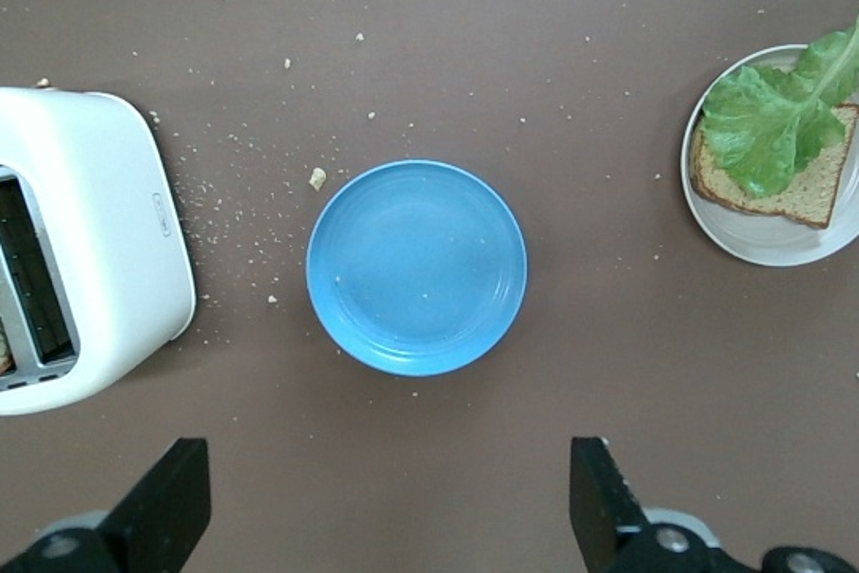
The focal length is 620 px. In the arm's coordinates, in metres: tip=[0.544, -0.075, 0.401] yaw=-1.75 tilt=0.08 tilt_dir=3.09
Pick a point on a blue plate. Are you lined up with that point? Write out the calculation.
Blue plate: pixel (416, 258)
Where the gripper would land: (415, 215)
Gap right in the image: about 0.000 m
Gap up in the image: about -0.041 m
Image right, in the arm's axes = (cos(yaw), sin(yaw)) = (cos(-1.75), sin(-1.75)) = (-0.178, -0.984)
Image up, in the arm's axes = (-sin(yaw), cos(yaw)) = (0.984, -0.178)
Move = gap right * image right + gap up * image up = 0.000 * (-0.178, -0.984) + (-0.041) * (0.984, -0.178) = (-0.040, 0.007) m
New position = tip + move = (0.544, -0.075) + (-0.040, 0.007) = (0.504, -0.068) m
Length of the move = sqrt((-0.040)^2 + 0.007^2) = 0.041 m
Lined up (within 0.02 m)? 0.041 >= 0.02, so no
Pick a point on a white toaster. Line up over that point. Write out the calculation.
White toaster: pixel (54, 176)
Where the gripper would land: (415, 215)
Gap right in the image: about -0.232 m
Gap up in the image: about 0.054 m
Image right, in the arm's axes = (cos(yaw), sin(yaw)) = (cos(-1.75), sin(-1.75)) = (-0.178, -0.984)
Image up, in the arm's axes = (-sin(yaw), cos(yaw)) = (0.984, -0.178)
Move = gap right * image right + gap up * image up = -0.232 * (-0.178, -0.984) + 0.054 * (0.984, -0.178) = (0.094, 0.219) m
New position = tip + move = (0.544, -0.075) + (0.094, 0.219) = (0.638, 0.144) m
Length of the move = sqrt(0.094^2 + 0.219^2) = 0.238 m
Lined up before moving (within 0.02 m)? 0.238 >= 0.02, so no
